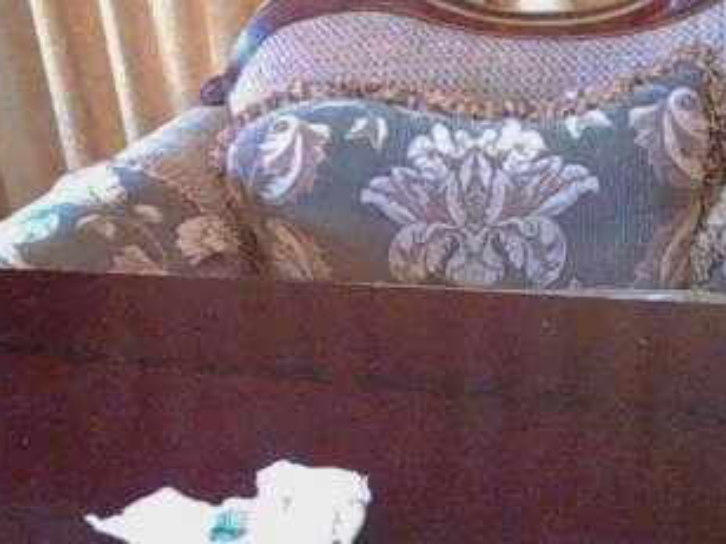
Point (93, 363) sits 349 mm from the camera.
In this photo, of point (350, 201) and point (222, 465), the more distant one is point (350, 201).
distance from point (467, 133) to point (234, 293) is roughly 957 mm
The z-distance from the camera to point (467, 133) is 1316 mm.
